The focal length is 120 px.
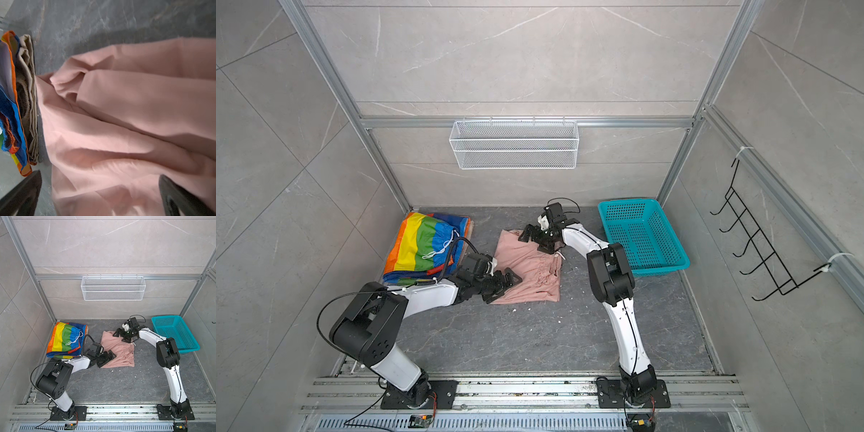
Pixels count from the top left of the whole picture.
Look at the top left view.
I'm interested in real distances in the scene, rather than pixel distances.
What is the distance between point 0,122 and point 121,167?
12.15 inches

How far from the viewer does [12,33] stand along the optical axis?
0.24m

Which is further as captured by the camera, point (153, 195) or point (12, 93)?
point (12, 93)

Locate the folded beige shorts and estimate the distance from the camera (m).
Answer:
(30, 104), 0.286 m

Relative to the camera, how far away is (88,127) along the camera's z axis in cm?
11.3

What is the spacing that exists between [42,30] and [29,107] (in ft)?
0.54

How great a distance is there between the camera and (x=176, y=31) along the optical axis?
0.09 m

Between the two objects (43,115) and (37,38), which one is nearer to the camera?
(43,115)

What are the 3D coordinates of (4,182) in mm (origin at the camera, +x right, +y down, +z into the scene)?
(-492, 336, 549)

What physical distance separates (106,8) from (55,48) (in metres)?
0.11

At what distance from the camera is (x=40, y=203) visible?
1.206ft

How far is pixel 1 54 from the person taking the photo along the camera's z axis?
0.746 ft

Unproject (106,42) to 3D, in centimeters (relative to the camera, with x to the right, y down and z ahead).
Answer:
(-0.3, -6.8, 13.3)

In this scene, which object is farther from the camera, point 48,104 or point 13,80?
point 13,80

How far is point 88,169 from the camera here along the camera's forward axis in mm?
119

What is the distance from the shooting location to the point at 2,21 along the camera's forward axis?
1.252ft

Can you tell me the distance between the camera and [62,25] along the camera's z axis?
180mm
